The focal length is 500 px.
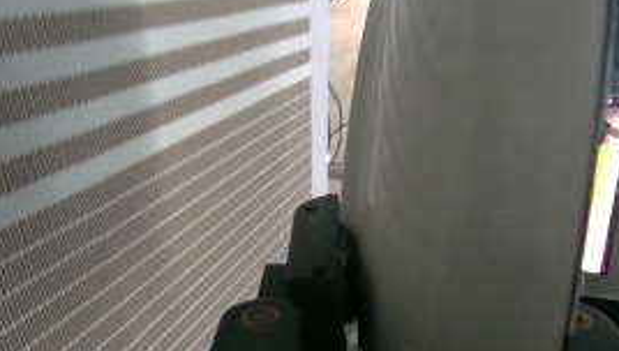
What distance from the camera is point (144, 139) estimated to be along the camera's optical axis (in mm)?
240

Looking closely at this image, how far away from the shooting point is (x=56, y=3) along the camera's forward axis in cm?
18.9

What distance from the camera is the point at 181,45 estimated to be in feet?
0.84

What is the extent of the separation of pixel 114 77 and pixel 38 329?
10.6 cm

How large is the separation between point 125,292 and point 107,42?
0.11 metres

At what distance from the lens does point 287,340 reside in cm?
6.8

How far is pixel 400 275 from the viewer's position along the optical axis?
2.65 inches

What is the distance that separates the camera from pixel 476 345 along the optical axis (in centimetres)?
5.9

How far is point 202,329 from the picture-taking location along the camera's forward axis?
310mm

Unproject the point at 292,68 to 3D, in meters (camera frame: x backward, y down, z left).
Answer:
(-0.371, -0.077, 0.012)

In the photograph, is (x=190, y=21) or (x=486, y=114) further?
(x=190, y=21)

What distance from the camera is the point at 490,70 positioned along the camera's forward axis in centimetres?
5.5

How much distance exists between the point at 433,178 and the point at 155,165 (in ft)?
0.69

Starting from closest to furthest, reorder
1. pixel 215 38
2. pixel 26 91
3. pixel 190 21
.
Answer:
pixel 26 91 → pixel 190 21 → pixel 215 38

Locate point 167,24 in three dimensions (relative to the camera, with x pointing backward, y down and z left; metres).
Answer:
(-0.244, -0.070, 0.066)

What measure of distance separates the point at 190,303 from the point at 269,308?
232 millimetres

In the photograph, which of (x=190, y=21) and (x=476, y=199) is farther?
(x=190, y=21)

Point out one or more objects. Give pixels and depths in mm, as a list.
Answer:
- plate (479, 165): 56 mm
- placemat (81, 165): 208 mm
